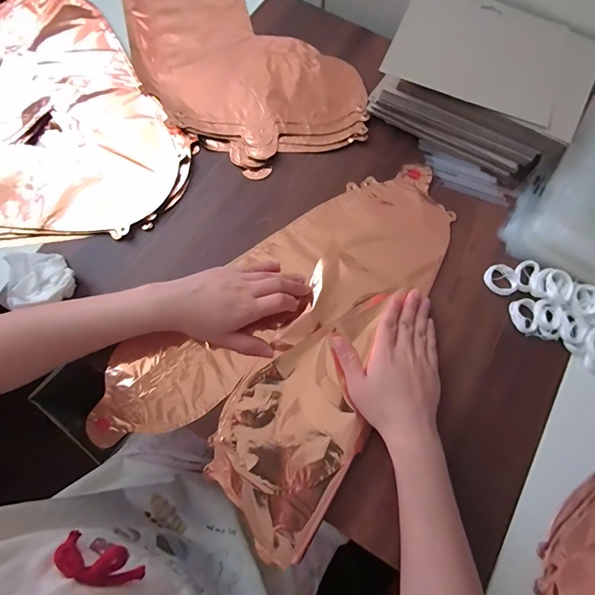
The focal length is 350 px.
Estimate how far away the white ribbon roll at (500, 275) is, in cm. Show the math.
Endpoints: (483, 280), (519, 280)
True span ≈ 4.0 cm
Span in the image = 519 - 483 = 36 px
Depth = focal length * true span / span in the image = 350 * 4.0 / 36 = 38.9 cm
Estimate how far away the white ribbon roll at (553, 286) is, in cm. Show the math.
Endpoints: (530, 281), (573, 293)
True span ≈ 4.8 cm
Span in the image = sqrt((573 - 530)^2 + (293 - 281)^2) = 45 px
Depth = focal length * true span / span in the image = 350 * 4.8 / 45 = 37.3 cm
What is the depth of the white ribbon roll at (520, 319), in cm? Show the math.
Endpoints: (526, 297), (526, 336)
True span ≈ 4.1 cm
Span in the image = 336 - 297 = 39 px
Depth = focal length * true span / span in the image = 350 * 4.1 / 39 = 36.8 cm
